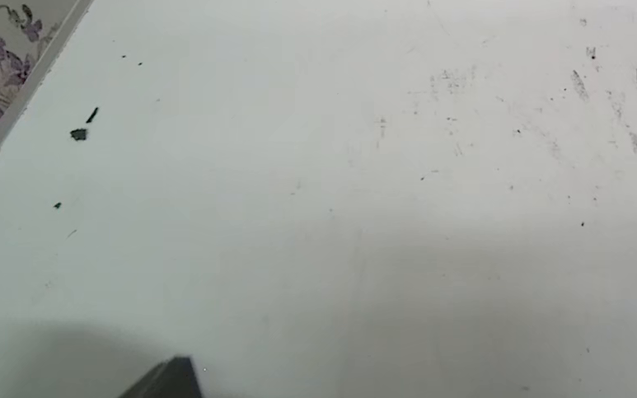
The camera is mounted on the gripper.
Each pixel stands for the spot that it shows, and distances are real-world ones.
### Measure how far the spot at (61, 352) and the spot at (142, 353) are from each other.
Around 2.9 centimeters.

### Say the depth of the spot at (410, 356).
It's about 18.6 centimeters away.

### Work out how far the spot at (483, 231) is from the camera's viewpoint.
About 19.3 centimeters from the camera.

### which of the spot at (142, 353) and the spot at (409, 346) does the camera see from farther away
That's the spot at (142, 353).

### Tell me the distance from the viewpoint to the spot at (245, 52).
Roughly 27.8 centimeters from the viewpoint.

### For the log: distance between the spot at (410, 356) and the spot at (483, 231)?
Best guess: 4.4 centimeters.

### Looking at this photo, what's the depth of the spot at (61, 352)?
23.4 centimeters.

